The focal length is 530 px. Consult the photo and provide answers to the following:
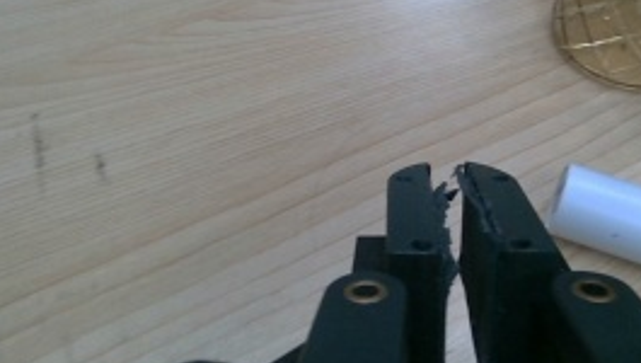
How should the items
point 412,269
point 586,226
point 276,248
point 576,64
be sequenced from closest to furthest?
point 412,269
point 586,226
point 276,248
point 576,64

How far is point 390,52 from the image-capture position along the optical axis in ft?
0.774

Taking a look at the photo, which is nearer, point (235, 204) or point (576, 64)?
point (235, 204)

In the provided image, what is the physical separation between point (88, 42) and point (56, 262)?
0.111 metres

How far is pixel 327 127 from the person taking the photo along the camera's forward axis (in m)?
0.215

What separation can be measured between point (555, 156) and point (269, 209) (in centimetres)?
11.2

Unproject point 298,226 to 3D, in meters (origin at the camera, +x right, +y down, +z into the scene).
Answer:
(-0.007, 0.016, 0.191)

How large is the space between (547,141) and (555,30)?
0.204 ft

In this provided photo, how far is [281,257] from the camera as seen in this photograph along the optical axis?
0.606ft

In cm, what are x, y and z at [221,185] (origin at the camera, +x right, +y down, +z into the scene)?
(-3.6, 0.1, 20.4)

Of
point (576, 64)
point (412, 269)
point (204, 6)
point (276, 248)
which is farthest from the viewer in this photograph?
point (204, 6)

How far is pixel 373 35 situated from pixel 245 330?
14.4 cm

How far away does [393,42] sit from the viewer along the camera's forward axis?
0.239m

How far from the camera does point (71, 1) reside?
27.1 cm

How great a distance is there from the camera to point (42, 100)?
0.773ft

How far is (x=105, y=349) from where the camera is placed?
173mm

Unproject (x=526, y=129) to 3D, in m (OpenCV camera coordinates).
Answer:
(0.084, -0.021, 0.205)

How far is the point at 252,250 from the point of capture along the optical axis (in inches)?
7.37

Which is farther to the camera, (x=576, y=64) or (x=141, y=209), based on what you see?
(x=576, y=64)

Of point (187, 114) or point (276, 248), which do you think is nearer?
point (276, 248)

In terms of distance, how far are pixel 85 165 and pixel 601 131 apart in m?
0.204

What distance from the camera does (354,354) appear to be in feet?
0.199

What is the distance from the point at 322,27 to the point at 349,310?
0.200 m
